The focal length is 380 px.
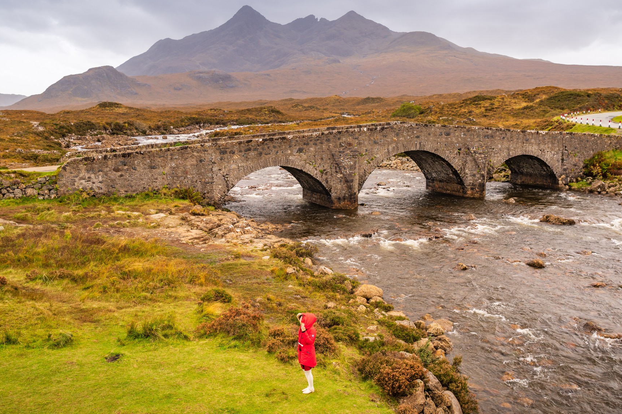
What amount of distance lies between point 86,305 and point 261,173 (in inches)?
1444

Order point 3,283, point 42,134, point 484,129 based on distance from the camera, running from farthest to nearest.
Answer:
point 42,134 → point 484,129 → point 3,283

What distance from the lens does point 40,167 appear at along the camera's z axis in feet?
76.4

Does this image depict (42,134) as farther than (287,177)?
Yes

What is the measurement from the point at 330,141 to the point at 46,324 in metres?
20.0

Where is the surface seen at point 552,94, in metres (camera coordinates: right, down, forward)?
(42.50, -19.97, 67.73)

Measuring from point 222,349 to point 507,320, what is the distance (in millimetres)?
9211

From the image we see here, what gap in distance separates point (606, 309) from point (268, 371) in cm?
1211

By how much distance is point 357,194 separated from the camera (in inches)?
1079

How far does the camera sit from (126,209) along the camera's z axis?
64.6 feet

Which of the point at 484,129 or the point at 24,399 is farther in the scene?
the point at 484,129

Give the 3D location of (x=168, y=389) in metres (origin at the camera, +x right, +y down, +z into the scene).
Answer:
(-2.56, 3.25, 6.83)

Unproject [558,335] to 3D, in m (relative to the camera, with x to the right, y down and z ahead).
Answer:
(7.40, 3.83, 11.75)

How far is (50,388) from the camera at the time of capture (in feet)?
21.4

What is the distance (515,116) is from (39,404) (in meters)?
68.9

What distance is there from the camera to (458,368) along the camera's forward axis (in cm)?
979

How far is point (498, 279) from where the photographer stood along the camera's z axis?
15.6 m

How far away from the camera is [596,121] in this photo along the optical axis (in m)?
44.5

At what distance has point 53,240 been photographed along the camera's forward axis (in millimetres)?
13343

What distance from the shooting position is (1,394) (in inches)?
244

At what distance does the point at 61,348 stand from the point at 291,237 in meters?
13.8

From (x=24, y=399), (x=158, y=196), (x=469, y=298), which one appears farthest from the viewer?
(x=158, y=196)

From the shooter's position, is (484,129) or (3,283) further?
(484,129)
